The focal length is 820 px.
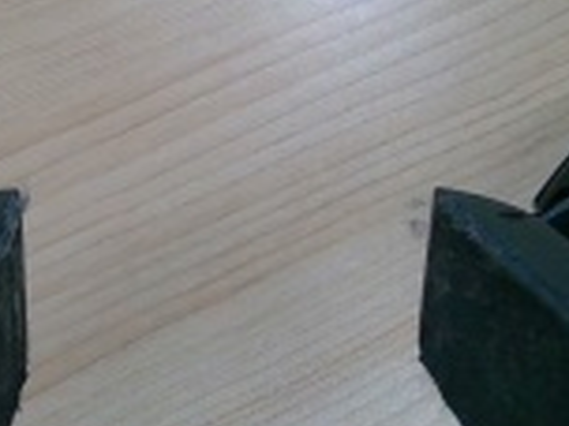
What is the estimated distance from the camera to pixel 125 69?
24.7cm

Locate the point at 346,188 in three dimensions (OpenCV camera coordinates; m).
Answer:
(0.015, -0.006, 0.215)

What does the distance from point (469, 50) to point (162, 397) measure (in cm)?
13.8

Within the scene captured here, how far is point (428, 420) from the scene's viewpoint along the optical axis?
176mm

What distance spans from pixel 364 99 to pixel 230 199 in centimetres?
5.2

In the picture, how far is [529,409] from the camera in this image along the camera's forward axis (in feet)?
0.279

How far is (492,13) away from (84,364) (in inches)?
6.38

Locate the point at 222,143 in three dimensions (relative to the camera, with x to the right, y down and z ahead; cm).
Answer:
(-1.8, -1.9, 22.7)

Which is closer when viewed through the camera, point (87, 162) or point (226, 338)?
point (226, 338)

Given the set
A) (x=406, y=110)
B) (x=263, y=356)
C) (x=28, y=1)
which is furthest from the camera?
(x=28, y=1)

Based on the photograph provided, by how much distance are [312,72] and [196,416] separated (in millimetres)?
113

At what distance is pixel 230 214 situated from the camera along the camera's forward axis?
0.691 ft

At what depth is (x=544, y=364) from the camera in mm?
83

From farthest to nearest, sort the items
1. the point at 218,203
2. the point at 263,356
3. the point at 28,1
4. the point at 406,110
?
the point at 28,1 > the point at 406,110 > the point at 218,203 > the point at 263,356

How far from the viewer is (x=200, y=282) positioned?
0.647 ft

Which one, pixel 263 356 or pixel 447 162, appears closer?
pixel 263 356

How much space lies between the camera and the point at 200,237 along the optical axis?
0.676ft

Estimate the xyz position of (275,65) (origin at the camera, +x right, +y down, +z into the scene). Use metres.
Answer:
(-0.004, -0.044, 0.247)

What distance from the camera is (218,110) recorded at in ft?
0.772

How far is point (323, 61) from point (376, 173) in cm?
4.6

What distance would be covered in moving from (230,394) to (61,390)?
3.8 cm

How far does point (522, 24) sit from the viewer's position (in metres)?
0.254

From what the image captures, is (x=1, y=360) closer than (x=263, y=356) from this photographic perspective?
Yes
